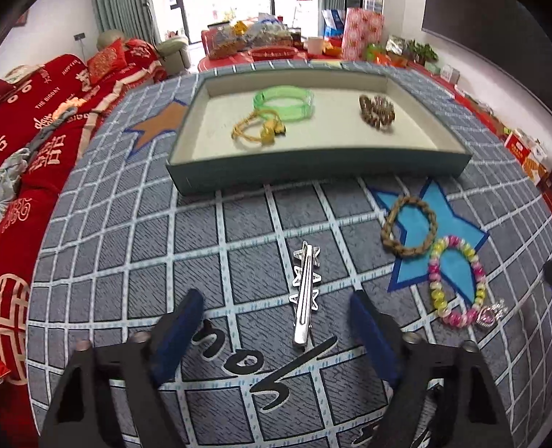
From the viewpoint of this shot, is the blue star at pixel (x=450, y=235) under 30 centimeters away? Answer in JSON.

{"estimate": true}

closer one? the grid cloth at pixel (x=201, y=238) / the brown coil at pixel (x=376, y=110)
Answer in JSON.

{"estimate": "grid cloth"}

The silver clip at pixel (x=305, y=292) — depth (cm)? Round it. Answer in JSON.

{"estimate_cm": 12}

What's the depth of the tray at pixel (x=309, y=169) in this frame (cm)? Round it. Answer in JSON.

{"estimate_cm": 17}

What depth does the camera see the surface at (x=97, y=145) at (cm)? Round it. Answer in JSON.

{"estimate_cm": 25}

Which has the larger depth value, the surface at (x=457, y=198) or the surface at (x=132, y=363)? Answer in JSON.

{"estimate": "surface at (x=457, y=198)"}

